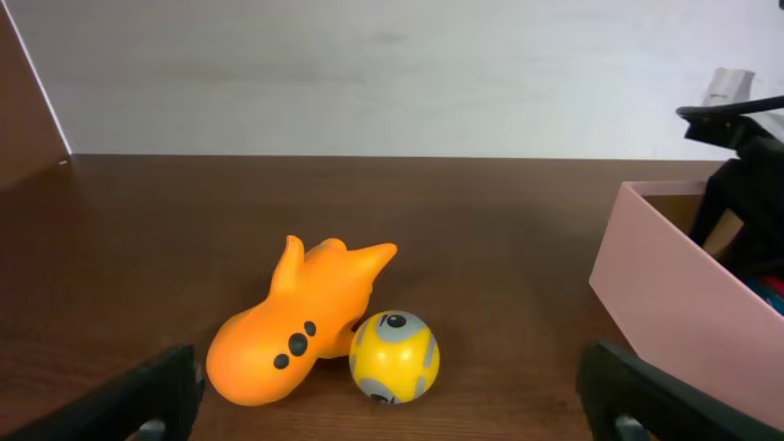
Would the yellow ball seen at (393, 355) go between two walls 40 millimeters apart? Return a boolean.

False

